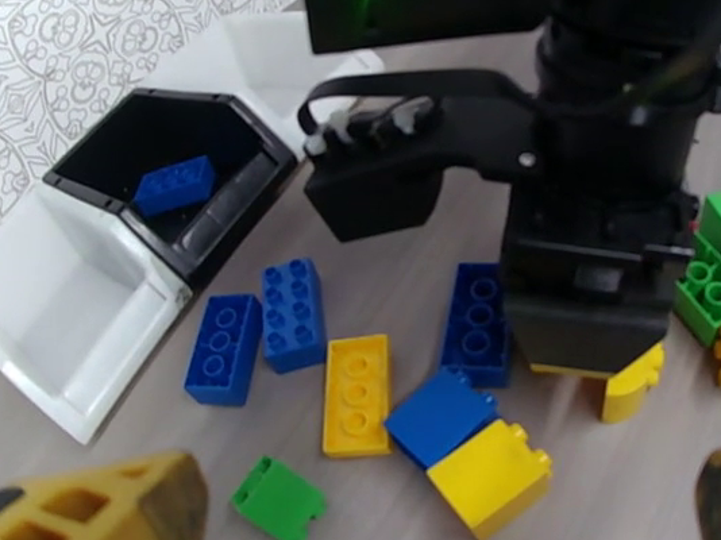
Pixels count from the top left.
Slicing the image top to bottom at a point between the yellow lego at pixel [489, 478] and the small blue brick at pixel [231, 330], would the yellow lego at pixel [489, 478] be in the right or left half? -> Right.
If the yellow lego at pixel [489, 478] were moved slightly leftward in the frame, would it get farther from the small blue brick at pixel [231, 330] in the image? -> No.
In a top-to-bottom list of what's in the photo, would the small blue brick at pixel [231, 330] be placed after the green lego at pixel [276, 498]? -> No.
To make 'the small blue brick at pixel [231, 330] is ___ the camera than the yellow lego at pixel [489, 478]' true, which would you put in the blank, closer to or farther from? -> Farther from.
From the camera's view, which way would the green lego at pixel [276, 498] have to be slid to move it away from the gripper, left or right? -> Left.
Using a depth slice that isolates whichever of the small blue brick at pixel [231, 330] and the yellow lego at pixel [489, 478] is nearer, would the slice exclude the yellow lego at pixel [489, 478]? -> No.
